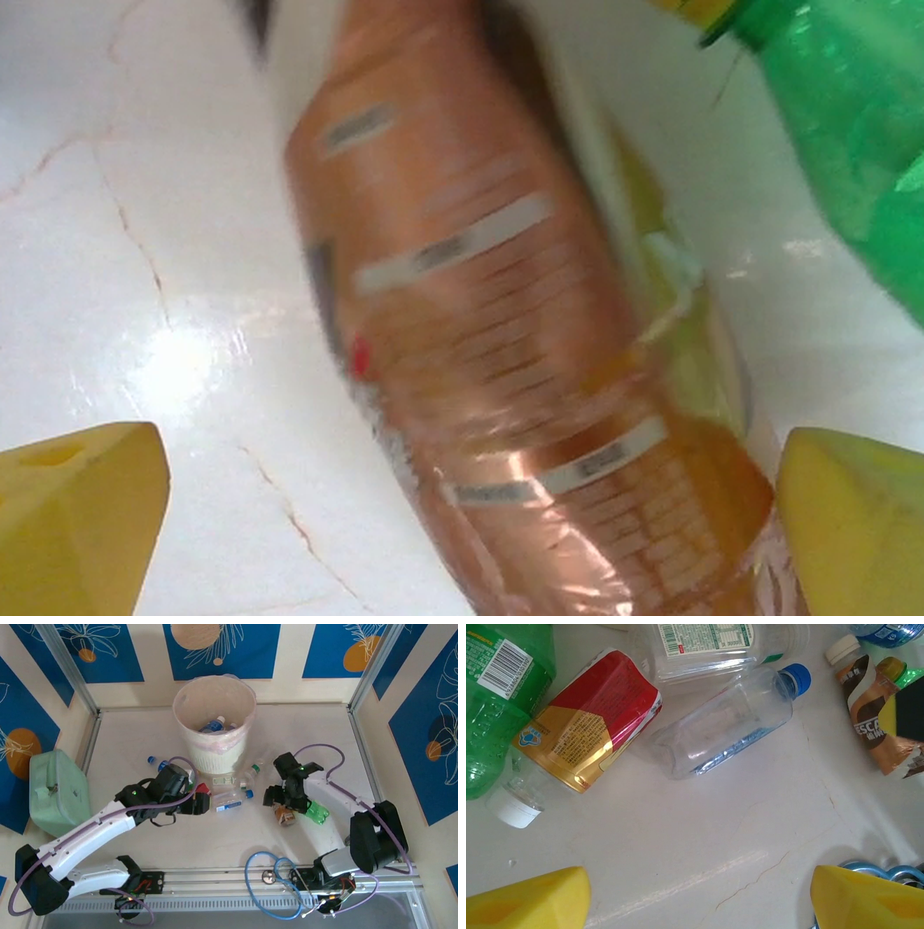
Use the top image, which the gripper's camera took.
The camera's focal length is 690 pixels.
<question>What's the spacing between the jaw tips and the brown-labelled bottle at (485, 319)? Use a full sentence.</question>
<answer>The gap between the jaw tips and the brown-labelled bottle at (485, 319) is about 0.9 in.</answer>
